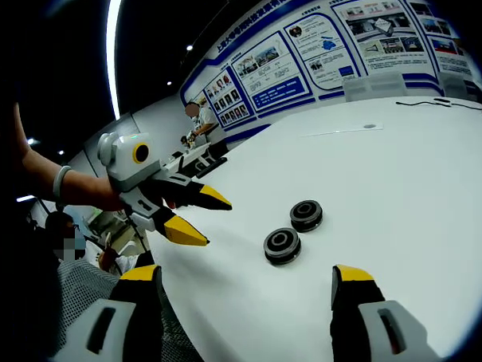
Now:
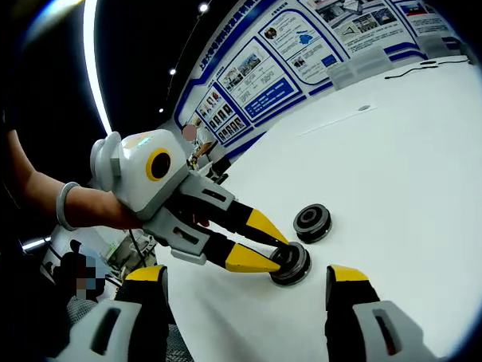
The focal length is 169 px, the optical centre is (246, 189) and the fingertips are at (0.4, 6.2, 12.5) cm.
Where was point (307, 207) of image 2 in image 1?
[303, 201]
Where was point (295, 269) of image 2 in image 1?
[287, 251]
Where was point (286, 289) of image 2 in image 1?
[277, 267]
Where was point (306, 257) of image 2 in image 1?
[298, 243]
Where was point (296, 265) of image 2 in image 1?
[289, 247]
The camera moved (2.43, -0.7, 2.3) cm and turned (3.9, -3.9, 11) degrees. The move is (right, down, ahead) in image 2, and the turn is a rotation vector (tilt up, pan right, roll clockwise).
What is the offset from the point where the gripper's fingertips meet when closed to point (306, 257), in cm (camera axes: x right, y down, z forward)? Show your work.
In image 1: (298, 243)
Lens distortion: large, but it has little effect on this depth
Corrected for the turn = (298, 243) rotated by (-3.9, 3.9, -11) degrees = (323, 245)
Shift in x = 323 − 306 = 17 px
Pixels from centre = 323 − 246 = 77 px
Depth = (focal length × move right − pixels from centre × move ahead) / shift = (169 × 2.43 − 77 × 2.3) / 17 = (410.67 − 177.1) / 17 = 233.57 / 17 = 13.7 cm
Right of the camera ≈ 5.4 cm
Down from the camera ≈ 6.2 cm
Offset = (right, down, depth) − fingertips = (5.4, 6.2, 13.7) − (0.4, 6.2, 12.5) = (5.0, 0.0, 1.2) cm
Would the fingertips close on that exact spot? no
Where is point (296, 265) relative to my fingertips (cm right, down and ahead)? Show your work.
In image 1: (289, 247)
Lens distortion: large, but it has little effect on this depth
Corrected for the turn = (289, 247) rotated by (-3.9, 3.9, -11) degrees = (315, 251)
Shift in x = 315 − 296 = 19 px
Pixels from centre = 315 − 246 = 69 px
Depth = (focal length × move right − pixels from centre × move ahead) / shift = (169 × 2.43 − 69 × 2.3) / 19 = (410.67 − 158.7) / 19 = 251.97 / 19 = 13.3 cm
Right of the camera ≈ 4.4 cm
Down from the camera ≈ 6.6 cm
Offset = (right, down, depth) − fingertips = (4.4, 6.6, 13.3) − (0.4, 6.2, 12.5) = (4.0, 0.4, 0.8) cm
Would the fingertips close on that exact spot? maybe
